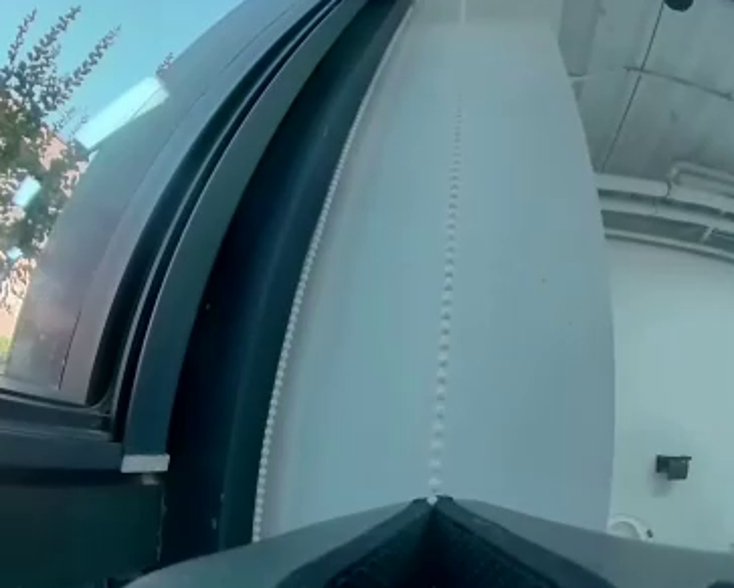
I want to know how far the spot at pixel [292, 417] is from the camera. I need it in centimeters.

20 cm

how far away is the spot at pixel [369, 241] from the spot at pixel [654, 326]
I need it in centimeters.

201 cm

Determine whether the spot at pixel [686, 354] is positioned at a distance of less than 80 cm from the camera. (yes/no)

no

